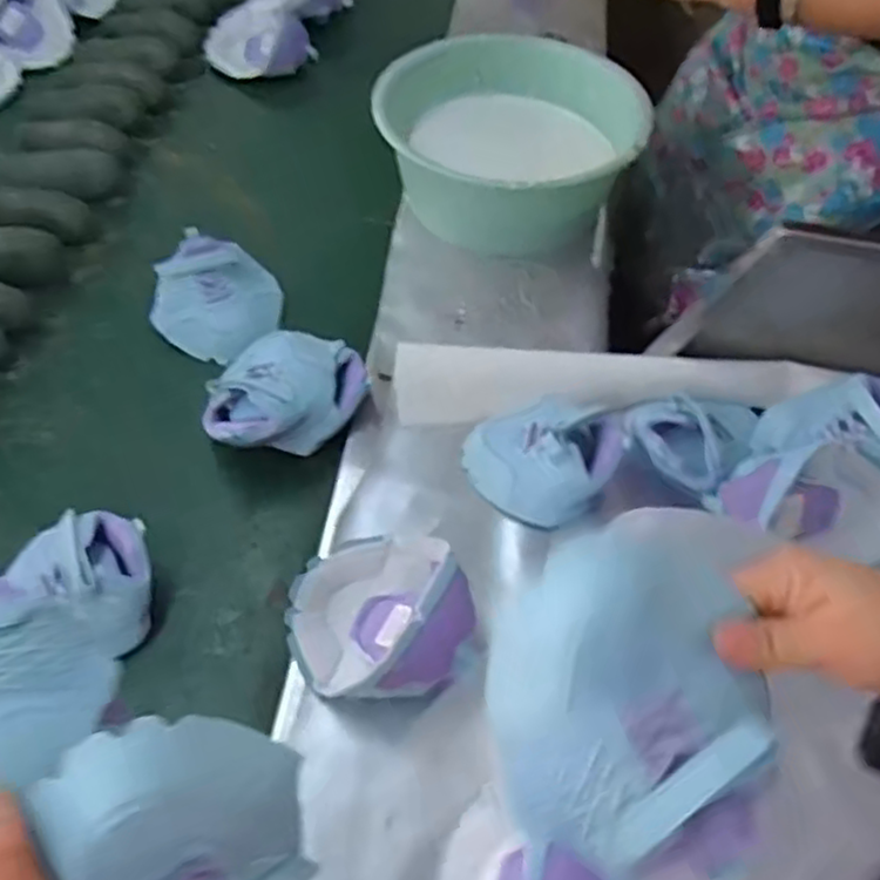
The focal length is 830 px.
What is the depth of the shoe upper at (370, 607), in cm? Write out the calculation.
Edge pixels: (286, 617), (476, 617)
Real size ~ 14.7 cm
Size in the image = 476 - 286 = 190 px
Distance from the camera = focal length * real size / size in the image = 830 * 14.7 / 190 = 64.2 cm
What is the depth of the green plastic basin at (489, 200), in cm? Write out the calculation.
Edge pixels: (372, 118), (653, 118)
Real size ~ 32.9 cm
Size in the image = 653 - 372 = 281 px
Distance from the camera = focal length * real size / size in the image = 830 * 32.9 / 281 = 97.2 cm
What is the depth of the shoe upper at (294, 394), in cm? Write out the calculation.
Edge pixels: (206, 386), (368, 386)
Real size ~ 15.6 cm
Size in the image = 368 - 206 = 162 px
Distance from the camera = focal length * real size / size in the image = 830 * 15.6 / 162 = 79.9 cm
